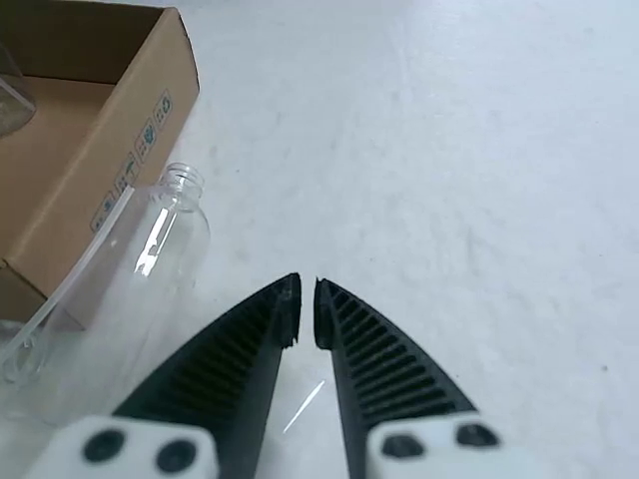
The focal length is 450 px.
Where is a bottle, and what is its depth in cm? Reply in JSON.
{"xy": [116, 324], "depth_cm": 17.8}
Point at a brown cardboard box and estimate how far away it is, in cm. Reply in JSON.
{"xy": [110, 70], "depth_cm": 25.0}
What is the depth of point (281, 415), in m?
0.161
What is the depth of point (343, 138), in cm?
23.7
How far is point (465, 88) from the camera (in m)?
0.266
